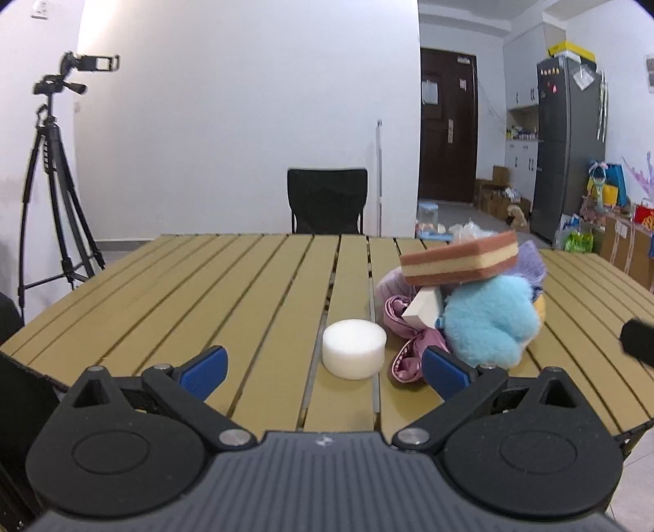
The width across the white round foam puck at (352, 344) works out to 6cm.
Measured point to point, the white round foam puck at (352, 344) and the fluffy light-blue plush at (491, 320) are 12cm apart.
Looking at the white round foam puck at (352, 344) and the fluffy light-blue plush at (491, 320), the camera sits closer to the fluffy light-blue plush.
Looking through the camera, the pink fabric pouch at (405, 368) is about 26cm away.
